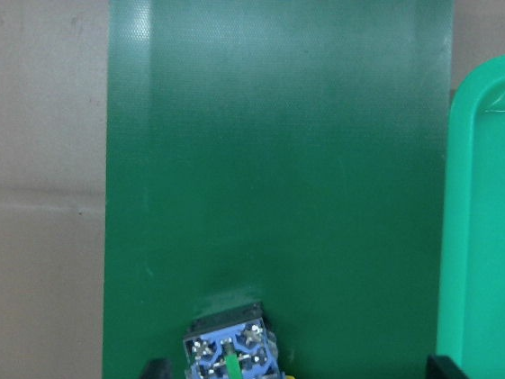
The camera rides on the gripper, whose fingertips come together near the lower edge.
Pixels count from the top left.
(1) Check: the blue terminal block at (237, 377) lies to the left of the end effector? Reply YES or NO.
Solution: YES
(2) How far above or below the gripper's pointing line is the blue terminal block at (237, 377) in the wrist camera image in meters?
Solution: 0.005 m down
